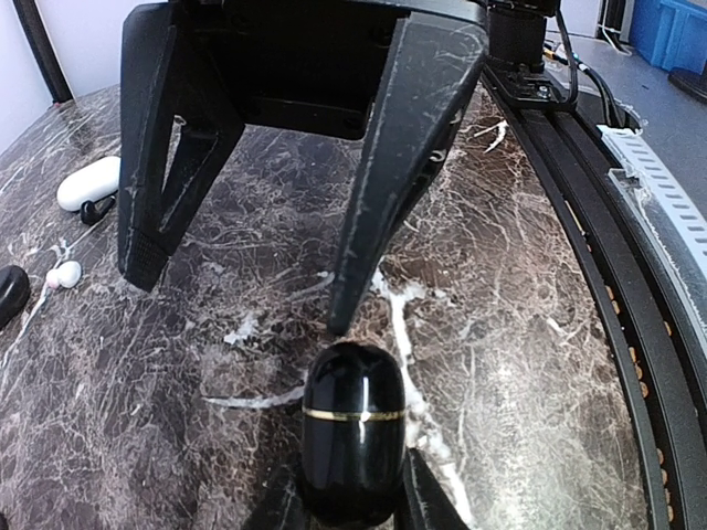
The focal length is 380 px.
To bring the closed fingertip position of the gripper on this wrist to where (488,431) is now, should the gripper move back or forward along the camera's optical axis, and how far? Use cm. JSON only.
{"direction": "forward", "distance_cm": 3.6}

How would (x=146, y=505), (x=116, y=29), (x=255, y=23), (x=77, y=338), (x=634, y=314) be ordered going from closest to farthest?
(x=255, y=23), (x=146, y=505), (x=634, y=314), (x=77, y=338), (x=116, y=29)

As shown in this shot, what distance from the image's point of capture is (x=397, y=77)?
75mm

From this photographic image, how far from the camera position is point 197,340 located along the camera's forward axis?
0.553 ft

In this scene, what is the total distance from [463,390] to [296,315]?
3.19 inches

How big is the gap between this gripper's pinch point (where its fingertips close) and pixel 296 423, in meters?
0.052

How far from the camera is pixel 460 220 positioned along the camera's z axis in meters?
0.202

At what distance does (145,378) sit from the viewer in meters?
0.157

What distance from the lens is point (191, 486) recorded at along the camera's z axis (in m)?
0.123

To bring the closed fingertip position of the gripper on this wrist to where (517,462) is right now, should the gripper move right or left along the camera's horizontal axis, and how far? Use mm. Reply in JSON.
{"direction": "right", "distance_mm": 62}

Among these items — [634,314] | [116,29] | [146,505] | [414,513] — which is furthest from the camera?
[116,29]

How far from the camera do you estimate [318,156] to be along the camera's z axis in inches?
10.16

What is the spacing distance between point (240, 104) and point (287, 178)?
0.116 metres

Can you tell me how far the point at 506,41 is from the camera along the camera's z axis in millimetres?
303

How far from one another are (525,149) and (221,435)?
26.0cm

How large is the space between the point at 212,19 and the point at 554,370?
0.589ft

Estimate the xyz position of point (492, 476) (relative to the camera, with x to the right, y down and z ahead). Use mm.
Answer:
(54, 76, 116)

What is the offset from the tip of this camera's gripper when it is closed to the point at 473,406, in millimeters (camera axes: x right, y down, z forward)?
(48, 1, 43)

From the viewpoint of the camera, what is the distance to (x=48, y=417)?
14.3 cm

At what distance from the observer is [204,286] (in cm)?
19.0

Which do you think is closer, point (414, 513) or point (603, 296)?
point (414, 513)

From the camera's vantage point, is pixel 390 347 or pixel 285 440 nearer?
pixel 285 440

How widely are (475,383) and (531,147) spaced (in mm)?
190

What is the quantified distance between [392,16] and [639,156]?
270mm

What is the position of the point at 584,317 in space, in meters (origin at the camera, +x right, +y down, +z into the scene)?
(0.114, 0.024, 0.153)

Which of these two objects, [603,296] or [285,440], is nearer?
[285,440]

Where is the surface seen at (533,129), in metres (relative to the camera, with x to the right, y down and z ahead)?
(0.150, -0.109, 0.263)
